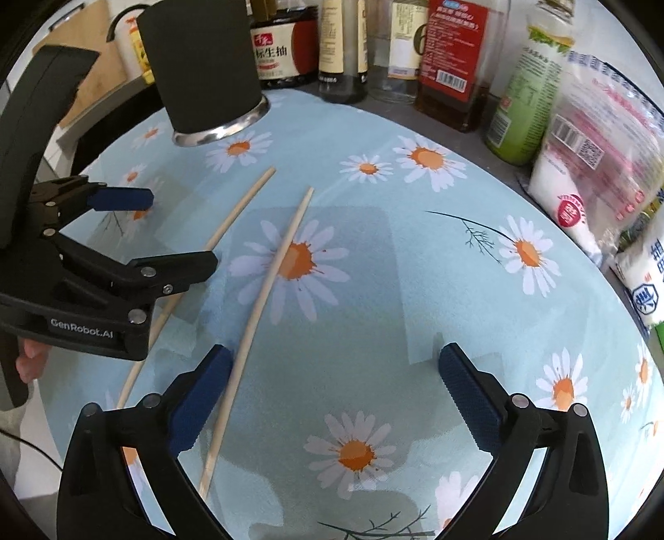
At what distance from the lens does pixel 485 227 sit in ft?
0.483

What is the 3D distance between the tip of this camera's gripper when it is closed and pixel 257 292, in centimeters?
4.9

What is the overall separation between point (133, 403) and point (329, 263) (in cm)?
14.2

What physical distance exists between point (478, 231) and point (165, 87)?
29.4 cm

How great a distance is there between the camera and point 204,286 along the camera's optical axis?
132mm

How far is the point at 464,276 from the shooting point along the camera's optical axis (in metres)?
0.132

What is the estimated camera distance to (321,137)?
0.639 ft

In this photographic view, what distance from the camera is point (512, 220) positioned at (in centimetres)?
15.0

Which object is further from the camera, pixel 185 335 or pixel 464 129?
pixel 464 129

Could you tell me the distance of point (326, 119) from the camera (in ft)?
0.693

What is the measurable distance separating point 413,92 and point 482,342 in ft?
0.833

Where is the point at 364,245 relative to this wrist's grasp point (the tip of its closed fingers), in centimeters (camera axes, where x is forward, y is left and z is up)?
(1.3, -1.8, 5.4)

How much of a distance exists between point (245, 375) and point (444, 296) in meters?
0.108

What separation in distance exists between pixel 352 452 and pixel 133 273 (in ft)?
0.394

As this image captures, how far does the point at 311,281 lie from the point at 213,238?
70 millimetres

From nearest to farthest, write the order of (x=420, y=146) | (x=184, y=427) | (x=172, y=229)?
(x=184, y=427) < (x=172, y=229) < (x=420, y=146)

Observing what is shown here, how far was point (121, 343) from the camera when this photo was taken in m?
0.069

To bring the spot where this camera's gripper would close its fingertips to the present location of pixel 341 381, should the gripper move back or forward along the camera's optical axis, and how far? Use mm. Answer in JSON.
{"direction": "back", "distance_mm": 20}

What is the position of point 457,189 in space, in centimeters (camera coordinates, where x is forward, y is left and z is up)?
(16.3, -9.2, 6.3)

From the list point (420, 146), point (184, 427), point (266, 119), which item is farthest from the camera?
point (266, 119)

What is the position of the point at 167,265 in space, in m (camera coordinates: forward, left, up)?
(0.101, 0.076, 0.005)

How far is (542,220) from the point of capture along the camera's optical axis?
14.9cm

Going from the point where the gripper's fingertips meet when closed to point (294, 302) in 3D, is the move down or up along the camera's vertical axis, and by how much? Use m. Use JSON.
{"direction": "up", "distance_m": 0.023}

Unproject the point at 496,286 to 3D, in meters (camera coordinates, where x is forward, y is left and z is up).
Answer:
(0.128, -0.097, -0.006)

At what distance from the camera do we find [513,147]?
0.170m

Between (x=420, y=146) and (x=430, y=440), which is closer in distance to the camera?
(x=430, y=440)
